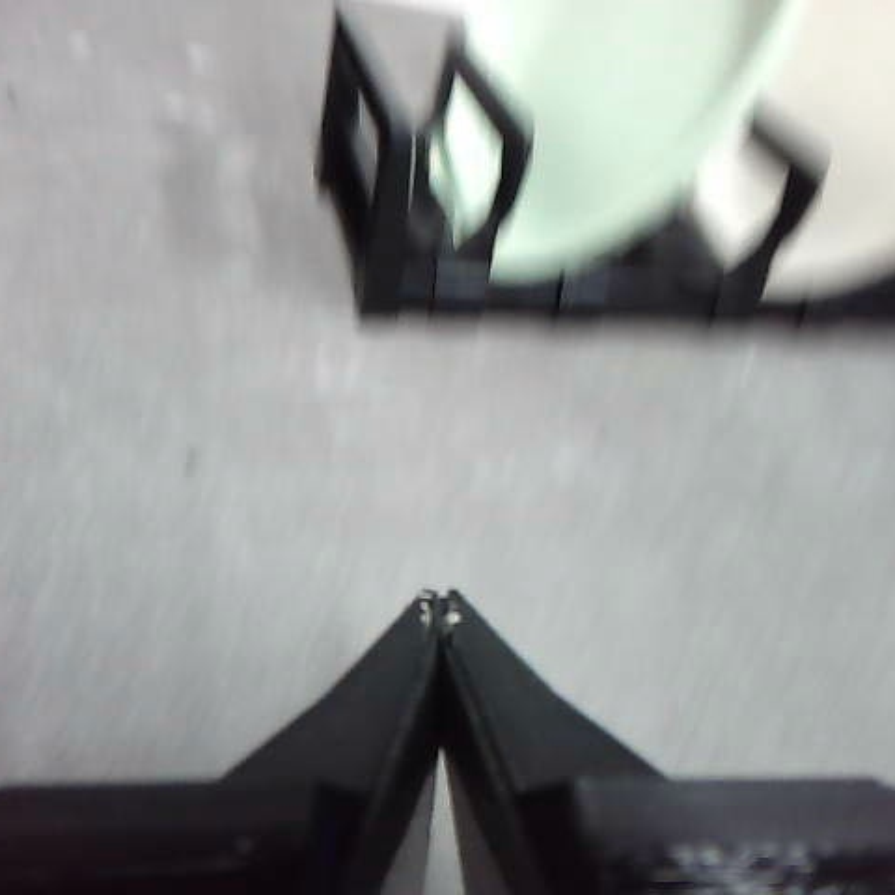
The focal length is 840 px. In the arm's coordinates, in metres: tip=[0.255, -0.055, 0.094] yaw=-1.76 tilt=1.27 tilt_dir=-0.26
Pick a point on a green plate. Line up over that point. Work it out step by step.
Green plate: pixel (612, 131)
Spot straight below the gripper: (351, 867)
Offset right in the image ≈ 0.071 m
Offset up in the image ≈ 0.265 m
Image right, in the arm's axes = (cos(yaw), sin(yaw)) = (cos(-1.76), sin(-1.76)) = (-0.188, -0.982)
Image up, in the arm's axes = (-sin(yaw), cos(yaw)) = (0.982, -0.188)
Move = offset right × image right + offset up × image up = 0.071 × (-0.188, -0.982) + 0.265 × (0.982, -0.188) = (0.247, -0.120) m
New position = tip + move = (0.255, -0.055) + (0.247, -0.120) = (0.502, -0.175) m
Distance to move = √(0.247² + (-0.120)²) = 0.275 m
Already lined up (within 0.02 m)? 0.275 ≥ 0.02, so no
